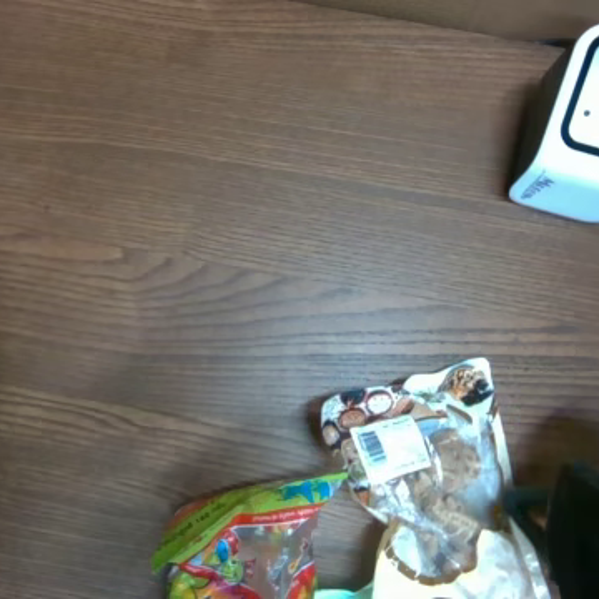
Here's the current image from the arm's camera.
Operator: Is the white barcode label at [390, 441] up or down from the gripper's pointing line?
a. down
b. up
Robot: a
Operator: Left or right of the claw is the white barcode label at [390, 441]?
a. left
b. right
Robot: b
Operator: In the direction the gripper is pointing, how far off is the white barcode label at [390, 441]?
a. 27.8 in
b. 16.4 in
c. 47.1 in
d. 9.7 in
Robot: d
